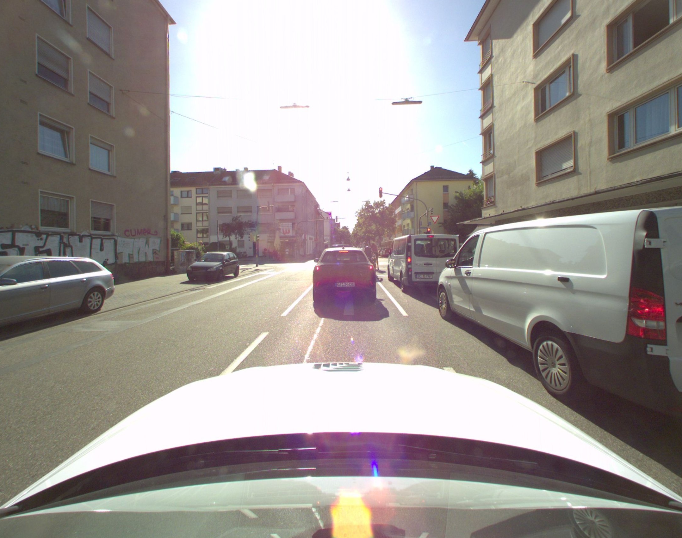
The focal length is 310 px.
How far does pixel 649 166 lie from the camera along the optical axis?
8378 mm

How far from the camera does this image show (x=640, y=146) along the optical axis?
8591 mm

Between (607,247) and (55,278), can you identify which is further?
(55,278)

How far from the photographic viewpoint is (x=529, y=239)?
3771mm

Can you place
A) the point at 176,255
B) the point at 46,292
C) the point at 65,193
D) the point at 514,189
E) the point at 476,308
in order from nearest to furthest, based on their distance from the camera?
the point at 476,308
the point at 46,292
the point at 65,193
the point at 514,189
the point at 176,255

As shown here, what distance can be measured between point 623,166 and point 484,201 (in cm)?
952

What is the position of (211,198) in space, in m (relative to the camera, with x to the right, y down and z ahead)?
(-21.96, -11.89, 50.60)

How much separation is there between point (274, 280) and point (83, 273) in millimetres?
8298

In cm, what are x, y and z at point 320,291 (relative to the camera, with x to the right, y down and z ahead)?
(-57, 57, 838)

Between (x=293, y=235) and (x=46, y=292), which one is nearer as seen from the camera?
(x=46, y=292)

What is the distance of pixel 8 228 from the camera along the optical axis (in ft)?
31.2

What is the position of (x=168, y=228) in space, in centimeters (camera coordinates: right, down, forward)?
(-1041, -240, 1802)

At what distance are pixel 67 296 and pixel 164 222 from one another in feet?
39.4

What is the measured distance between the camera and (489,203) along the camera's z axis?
59.1 ft

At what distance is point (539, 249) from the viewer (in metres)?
3.57

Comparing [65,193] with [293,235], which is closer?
[65,193]

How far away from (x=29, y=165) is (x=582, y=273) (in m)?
15.3

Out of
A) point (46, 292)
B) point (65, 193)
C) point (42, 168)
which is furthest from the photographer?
point (65, 193)

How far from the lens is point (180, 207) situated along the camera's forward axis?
51014mm

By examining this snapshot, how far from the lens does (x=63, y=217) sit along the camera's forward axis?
40.1ft

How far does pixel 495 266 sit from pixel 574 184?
956 centimetres

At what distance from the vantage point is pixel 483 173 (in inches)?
730

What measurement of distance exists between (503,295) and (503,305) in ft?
0.46
